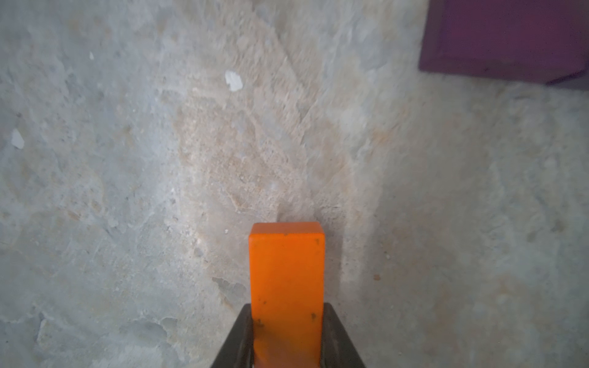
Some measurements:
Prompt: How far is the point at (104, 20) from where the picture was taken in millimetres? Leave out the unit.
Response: 97

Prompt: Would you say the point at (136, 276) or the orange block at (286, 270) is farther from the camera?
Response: point at (136, 276)

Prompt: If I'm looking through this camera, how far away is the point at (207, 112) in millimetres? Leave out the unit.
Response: 102

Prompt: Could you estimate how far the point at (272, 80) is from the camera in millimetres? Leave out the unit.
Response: 100

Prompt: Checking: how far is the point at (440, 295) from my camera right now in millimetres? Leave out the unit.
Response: 116

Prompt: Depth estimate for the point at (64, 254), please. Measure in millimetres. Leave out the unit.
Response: 112

